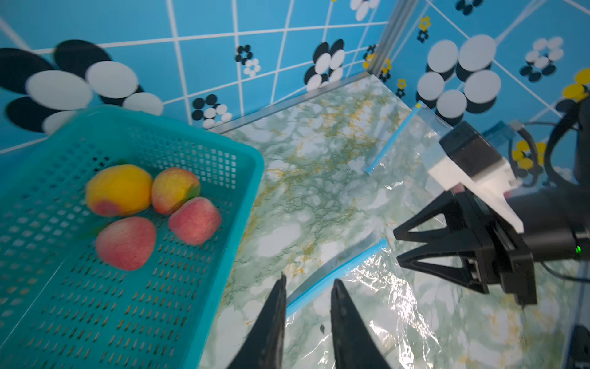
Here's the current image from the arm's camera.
Operator: Compare the depth of pixel column 127, row 357 and pixel column 537, row 194; which is closer to the camera?
Robot: Looking at pixel column 127, row 357 and pixel column 537, row 194, the camera sits closer to pixel column 537, row 194.
Operator: What's the depth to pixel column 223, row 118?
Robot: Looking through the camera, pixel column 223, row 118 is about 48.8 centimetres away.
Operator: If I'm looking through this camera, how far away is pixel column 311, row 168?
Robot: Relative to the camera, pixel column 311, row 168 sits at a depth of 45.7 centimetres.
Operator: How far is pixel column 349, row 162 from me, looking through this camera?
Robot: Pixel column 349, row 162 appears at a camera distance of 48.8 centimetres.
